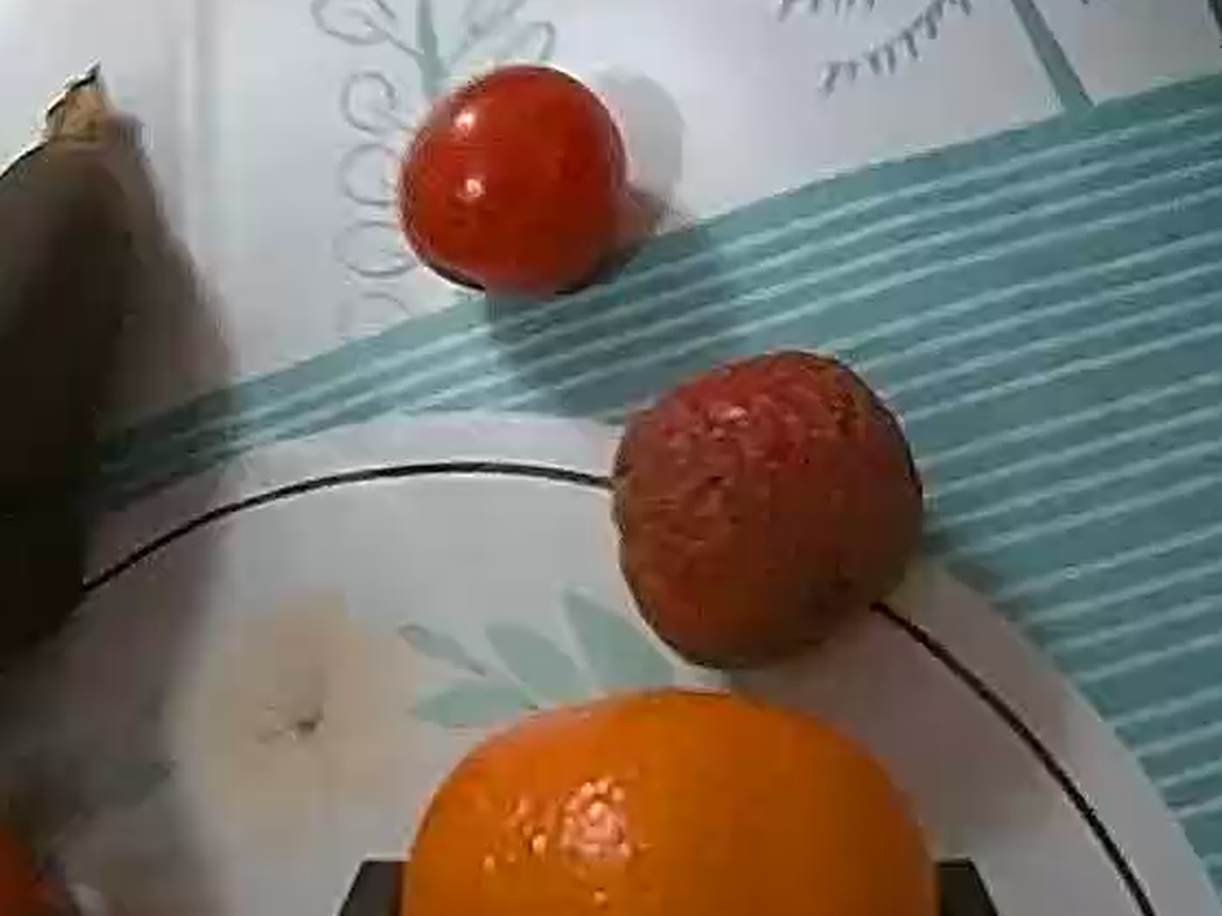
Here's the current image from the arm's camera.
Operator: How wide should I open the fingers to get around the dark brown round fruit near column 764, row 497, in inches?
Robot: 1 inch wide.
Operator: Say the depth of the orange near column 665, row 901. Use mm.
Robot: Somewhere near 94 millimeters.
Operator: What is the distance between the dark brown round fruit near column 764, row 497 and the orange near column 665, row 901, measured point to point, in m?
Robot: Somewhere around 0.04 meters.
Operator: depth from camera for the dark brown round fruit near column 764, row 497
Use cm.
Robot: The dark brown round fruit near column 764, row 497 sits about 12 centimeters away.
